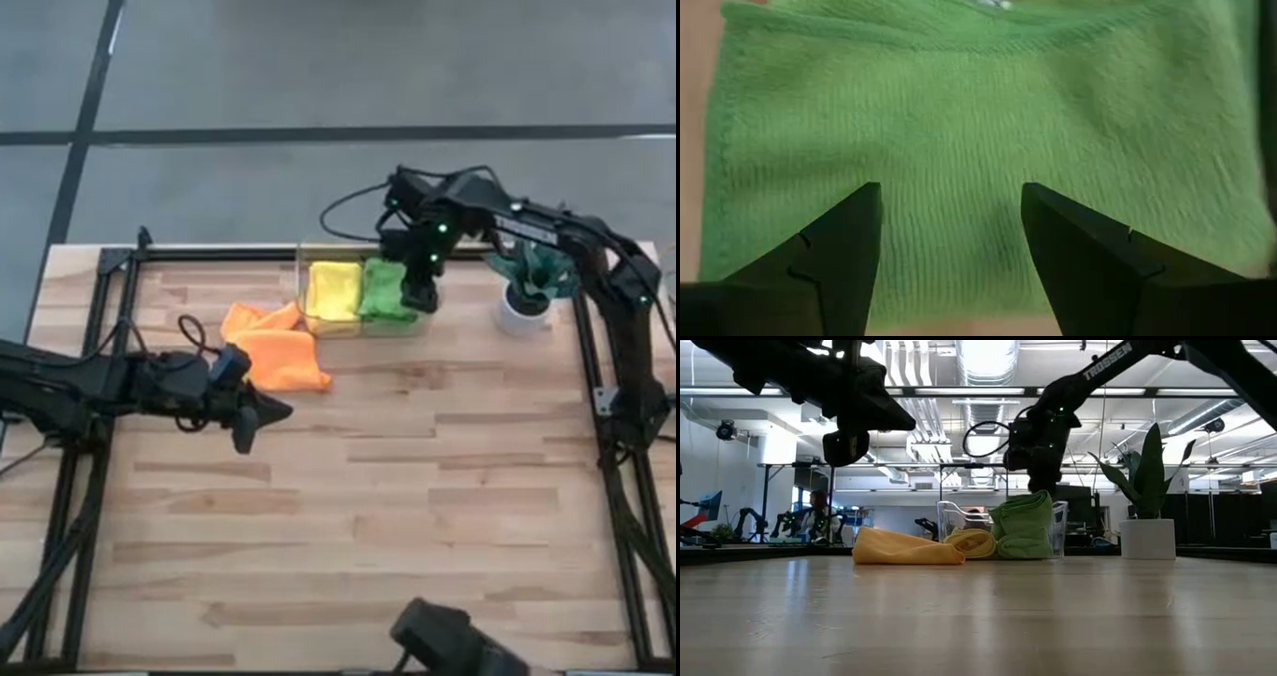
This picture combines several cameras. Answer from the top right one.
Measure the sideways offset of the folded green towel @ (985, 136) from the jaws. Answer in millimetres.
12 millimetres right.
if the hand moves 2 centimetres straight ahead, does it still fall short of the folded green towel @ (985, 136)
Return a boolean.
True
